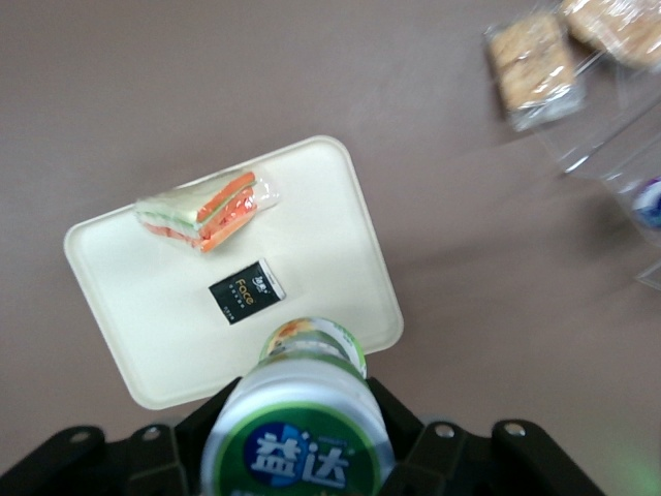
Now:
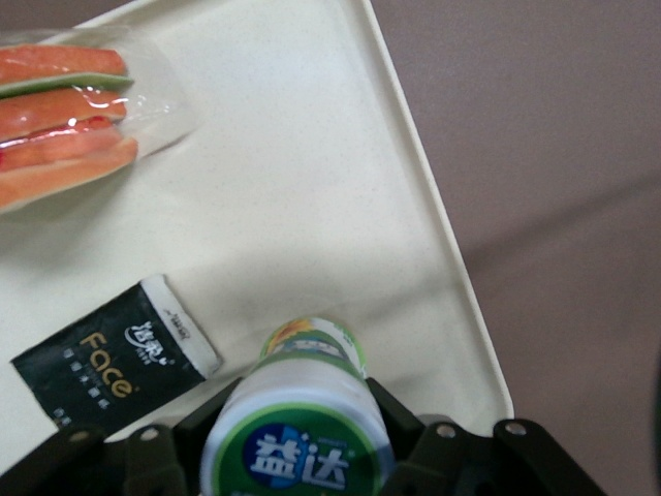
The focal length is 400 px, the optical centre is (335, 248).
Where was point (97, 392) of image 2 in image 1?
[240, 301]
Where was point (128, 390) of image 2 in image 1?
[252, 301]
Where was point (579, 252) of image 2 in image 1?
[434, 260]
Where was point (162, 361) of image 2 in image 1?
[265, 291]
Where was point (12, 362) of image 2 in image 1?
[209, 288]
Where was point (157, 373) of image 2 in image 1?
[263, 296]
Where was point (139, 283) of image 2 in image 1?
[258, 261]
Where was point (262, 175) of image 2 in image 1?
[306, 221]
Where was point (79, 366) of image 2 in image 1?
[234, 291]
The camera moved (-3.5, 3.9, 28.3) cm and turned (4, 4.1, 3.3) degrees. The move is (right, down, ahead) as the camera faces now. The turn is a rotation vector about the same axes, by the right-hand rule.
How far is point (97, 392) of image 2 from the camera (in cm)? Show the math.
Match in image 1: (240, 301)
Lens distortion: small
Without the rotation = (240, 301) rotated by (-4, -4.1, -3.3) degrees = (212, 338)
Parallax in x = 212 - 97 = 115 px
Pixels from centre = 212 - 335 = -123 px
Depth = (focal length × move right - pixels from centre × move ahead) / parallax = (400 × (-3.5) - (-123) × 28.3) / 115 = (-1400 - (-3480.9)) / 115 = 2080.9 / 115 = 18.1 cm
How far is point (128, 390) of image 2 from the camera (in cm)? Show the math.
Match in image 1: (252, 301)
Lens distortion: small
Without the rotation = (252, 301) rotated by (-4, -4.1, -3.3) degrees = (225, 337)
Parallax in x = 225 - 128 = 97 px
Pixels from centre = 225 - 335 = -110 px
Depth = (focal length × move right - pixels from centre × move ahead) / parallax = (400 × (-3.5) - (-110) × 28.3) / 97 = (-1400 - (-3113)) / 97 = 1713 / 97 = 17.7 cm
